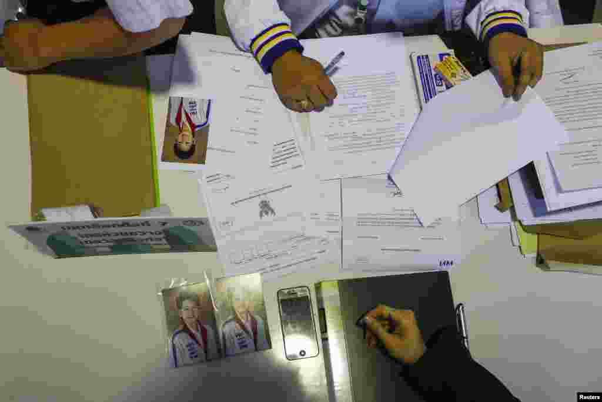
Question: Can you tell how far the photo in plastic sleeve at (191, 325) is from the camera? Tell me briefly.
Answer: It's roughly 882 mm from the lens.

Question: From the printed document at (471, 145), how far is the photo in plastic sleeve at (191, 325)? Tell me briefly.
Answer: Around 554 mm, point to point.

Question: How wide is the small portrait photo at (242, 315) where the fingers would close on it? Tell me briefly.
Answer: About 80 mm across.

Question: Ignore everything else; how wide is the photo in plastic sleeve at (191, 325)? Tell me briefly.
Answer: Roughly 82 mm.

